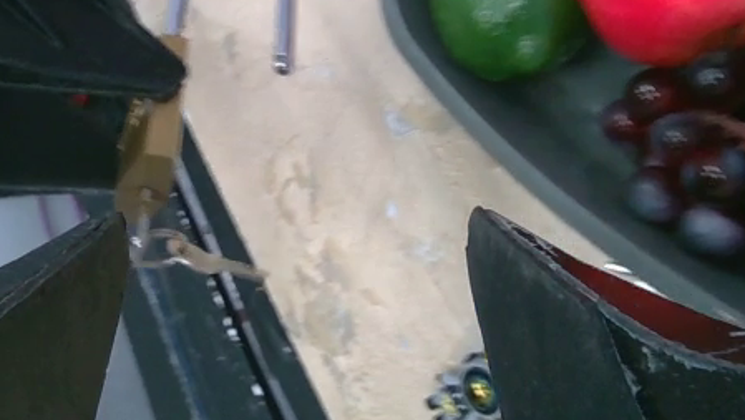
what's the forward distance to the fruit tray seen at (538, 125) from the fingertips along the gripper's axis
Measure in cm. 10.0 centimeters
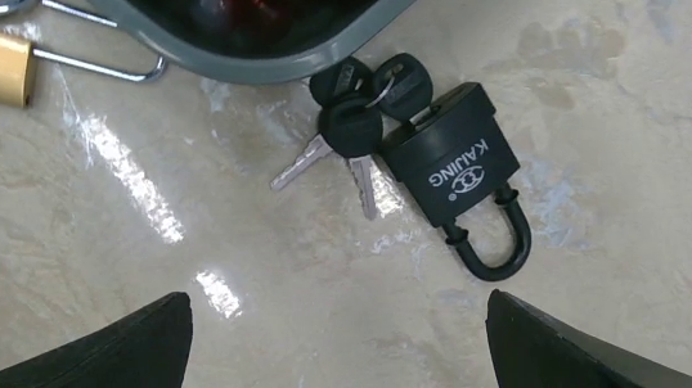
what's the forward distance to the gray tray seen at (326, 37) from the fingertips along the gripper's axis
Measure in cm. 9.0 centimeters
